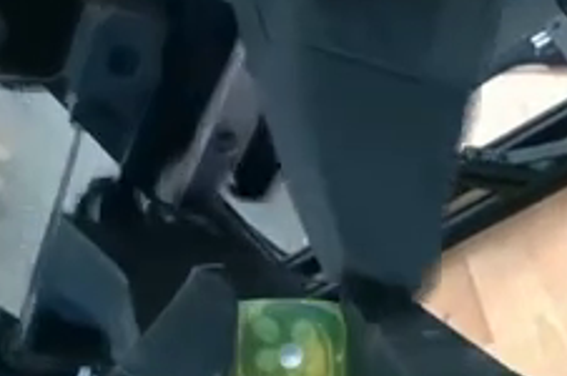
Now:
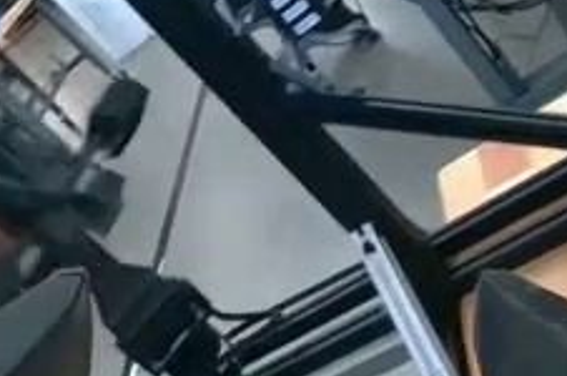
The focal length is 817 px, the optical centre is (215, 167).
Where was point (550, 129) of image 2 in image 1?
hidden
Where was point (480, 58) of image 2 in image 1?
hidden
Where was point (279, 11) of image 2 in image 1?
hidden
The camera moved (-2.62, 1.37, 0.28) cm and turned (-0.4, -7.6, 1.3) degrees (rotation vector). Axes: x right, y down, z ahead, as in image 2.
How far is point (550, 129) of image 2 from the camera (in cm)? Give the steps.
Match in image 1: hidden, so can't triangulate
Depth by eye ≈ 59.5 cm
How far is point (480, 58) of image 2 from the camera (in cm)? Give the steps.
Match in image 1: hidden, so can't triangulate
Depth by eye ≈ 188.6 cm
